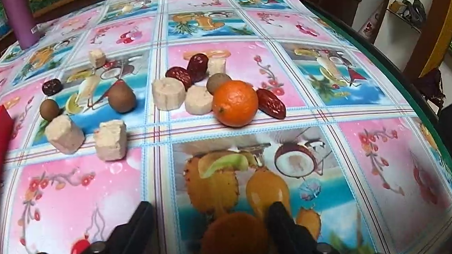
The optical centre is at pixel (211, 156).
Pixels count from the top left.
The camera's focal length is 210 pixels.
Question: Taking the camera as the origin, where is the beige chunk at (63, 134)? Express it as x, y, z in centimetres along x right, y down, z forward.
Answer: -10.8, -1.3, 13.0

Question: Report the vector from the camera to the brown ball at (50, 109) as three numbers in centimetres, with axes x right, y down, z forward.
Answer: -15.3, -4.2, 15.9

